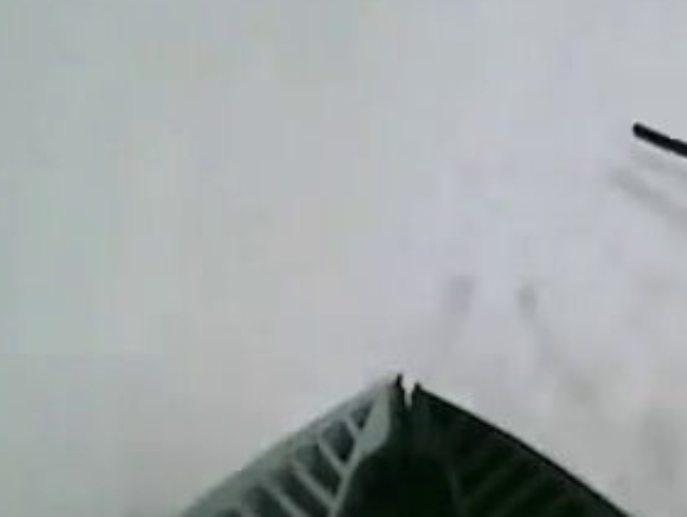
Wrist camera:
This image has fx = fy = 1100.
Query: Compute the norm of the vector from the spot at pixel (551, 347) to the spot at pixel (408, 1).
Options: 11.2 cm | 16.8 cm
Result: 16.8 cm
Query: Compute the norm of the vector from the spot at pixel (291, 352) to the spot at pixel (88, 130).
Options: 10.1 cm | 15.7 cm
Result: 15.7 cm
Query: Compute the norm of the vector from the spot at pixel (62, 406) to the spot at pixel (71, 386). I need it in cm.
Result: 0.7 cm
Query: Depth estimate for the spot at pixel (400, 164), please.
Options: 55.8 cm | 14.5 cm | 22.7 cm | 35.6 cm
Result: 35.6 cm
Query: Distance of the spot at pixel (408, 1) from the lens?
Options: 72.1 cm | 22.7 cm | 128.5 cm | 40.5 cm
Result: 40.5 cm
